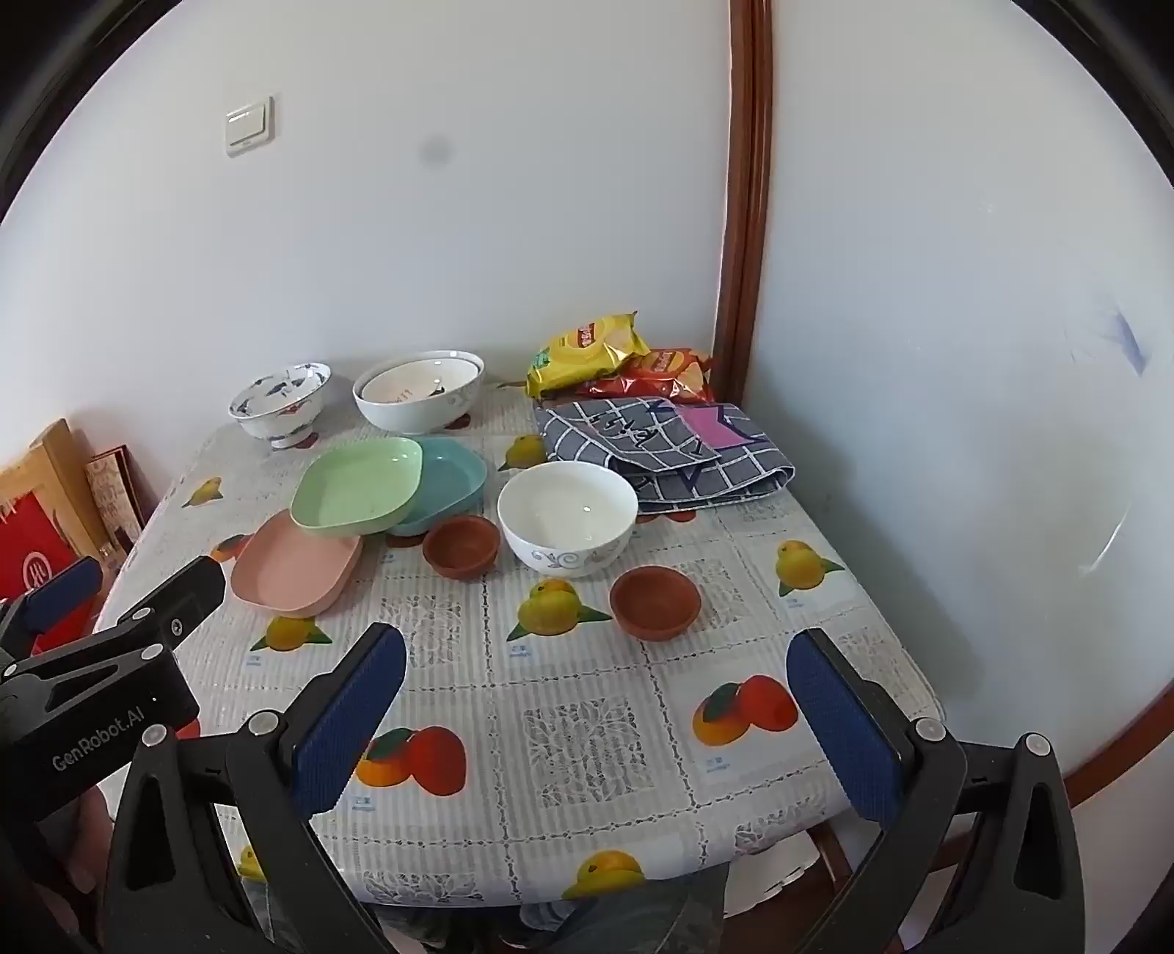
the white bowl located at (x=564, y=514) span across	116 mm.
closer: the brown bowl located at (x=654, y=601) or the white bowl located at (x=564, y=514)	The brown bowl.
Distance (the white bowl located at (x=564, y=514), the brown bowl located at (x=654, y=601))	124 mm.
